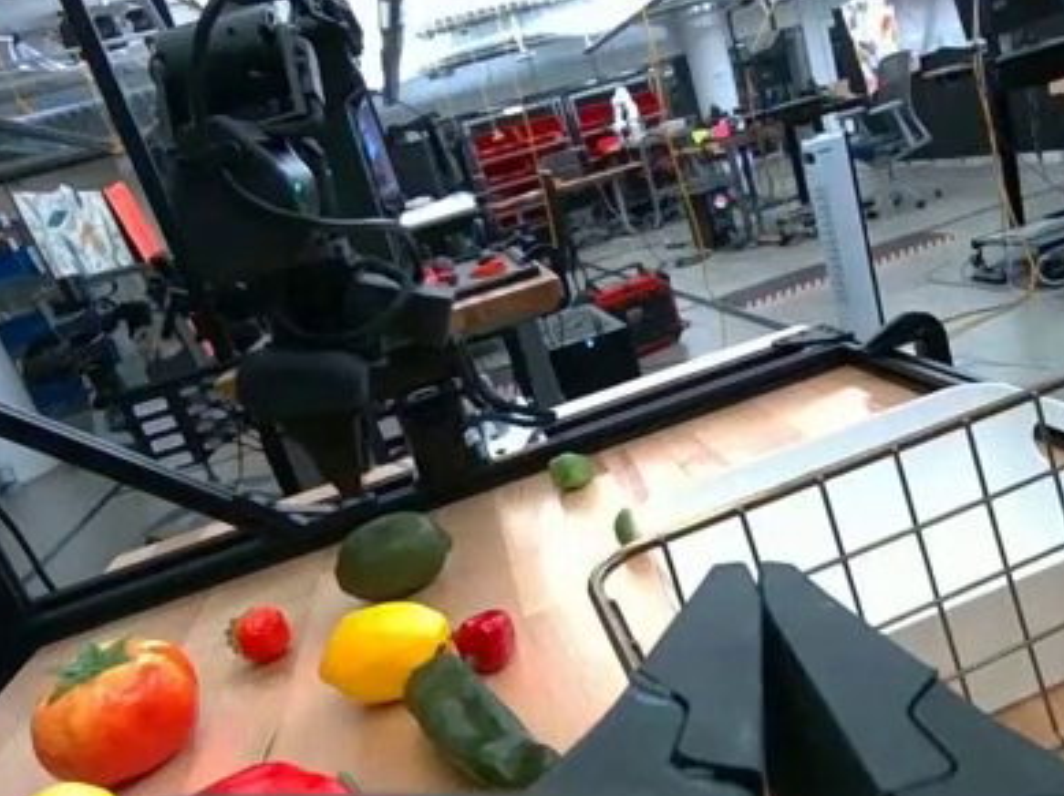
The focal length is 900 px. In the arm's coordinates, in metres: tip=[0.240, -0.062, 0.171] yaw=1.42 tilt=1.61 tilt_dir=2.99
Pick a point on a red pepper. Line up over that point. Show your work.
Red pepper: pixel (485, 641)
Going straight down, the gripper lands: below the image
Gap right in the image ≈ -0.152 m
Gap up in the image ≈ 0.314 m
Image right, in the arm's axes = (cos(yaw), sin(yaw)) = (cos(1.42), sin(1.42)) = (0.150, 0.989)
Image up, in the arm's axes = (-sin(yaw), cos(yaw)) = (-0.989, 0.150)
Move = gap right * image right + gap up * image up = -0.152 * (0.150, 0.989) + 0.314 * (-0.989, 0.150) = (-0.333, -0.103) m
Target = tip + move = (0.240, -0.062) + (-0.333, -0.103) = (-0.093, -0.165) m
Length of the move = sqrt((-0.333)^2 + (-0.103)^2) = 0.349 m
Lined up before moving (within 0.02 m)? 0.349 >= 0.02, so no
